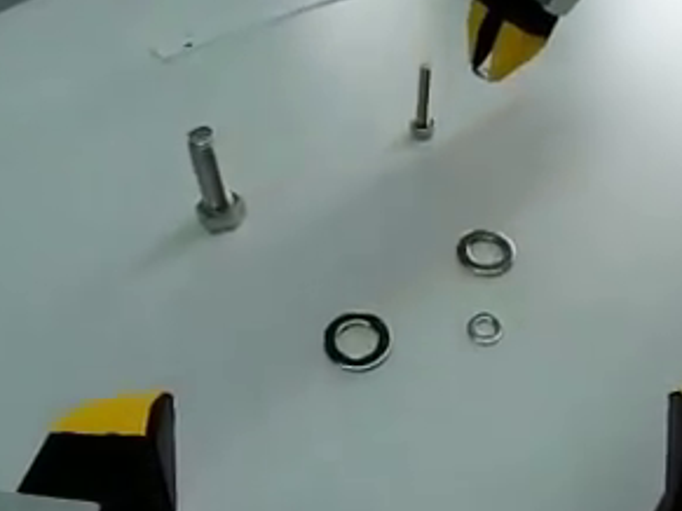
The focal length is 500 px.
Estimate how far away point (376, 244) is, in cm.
29.7
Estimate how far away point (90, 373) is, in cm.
21.2
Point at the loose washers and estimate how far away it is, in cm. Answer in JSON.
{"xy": [359, 341], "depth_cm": 24.5}
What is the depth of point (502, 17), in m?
0.32
